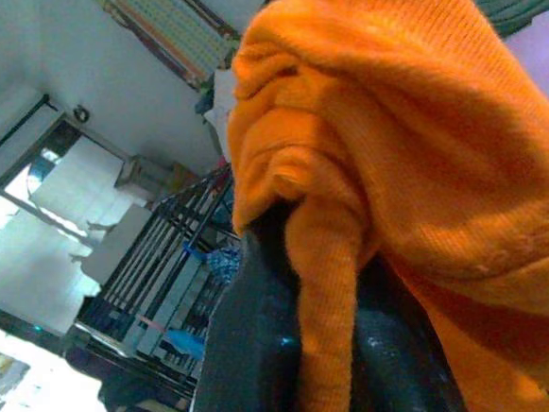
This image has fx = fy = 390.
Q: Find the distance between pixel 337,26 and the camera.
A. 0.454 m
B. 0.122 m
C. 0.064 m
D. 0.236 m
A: C. 0.064 m
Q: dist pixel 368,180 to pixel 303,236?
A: 0.014 m
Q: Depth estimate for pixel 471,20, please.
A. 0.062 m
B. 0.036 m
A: A. 0.062 m
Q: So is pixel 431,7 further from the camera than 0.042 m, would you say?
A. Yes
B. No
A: A. Yes
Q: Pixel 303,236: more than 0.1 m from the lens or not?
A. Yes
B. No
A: B. No
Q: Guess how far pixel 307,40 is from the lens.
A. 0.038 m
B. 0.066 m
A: B. 0.066 m
